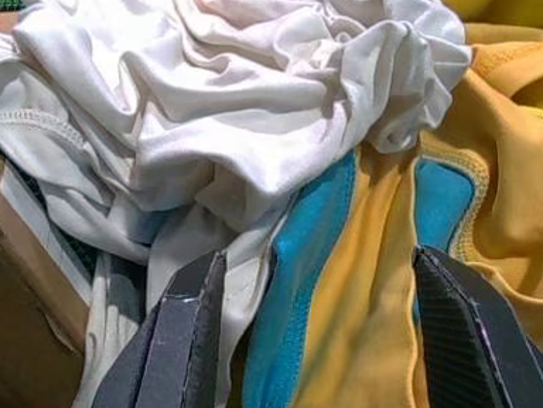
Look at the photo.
**Question:** How far is the spot at 149,74 from me, looking through this camera? (in mm) Tell me briefly.
**Answer:** Around 192 mm.

**Question:** Give me the range from the camera to the spot at 256,221. (in mm) Tell me briefly.
**Answer:** Somewhere near 169 mm.

**Question:** More than 70 mm between the camera and the spot at 282,276? Answer yes or no.
**Answer:** yes

**Question:** From the spot at 282,276, how far is the spot at 21,70? (in mm) Tell me briefly.
**Answer:** I'd say 112 mm.

**Question:** How far into the scene is the spot at 226,105, counting from the camera? (in mm) Tell me briefly.
**Answer:** 180 mm.

**Question:** How far away does the spot at 395,203 sit from the point where this was shot? (in mm) Tell me briefly.
**Answer:** Roughly 194 mm from the viewpoint.

